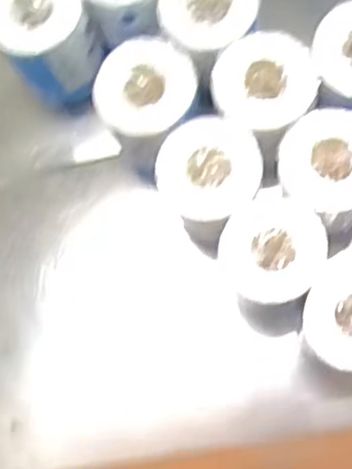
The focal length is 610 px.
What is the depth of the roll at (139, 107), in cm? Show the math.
Endpoints: (190, 58), (126, 160)
Physical size: about 12.3 cm
Apparent size = sqrt((190 - 126)^2 + (160 - 58)^2) = 120 px
Distance from the camera = focal length * physical size / apparent size = 610 * 12.3 / 120 = 62.5 cm
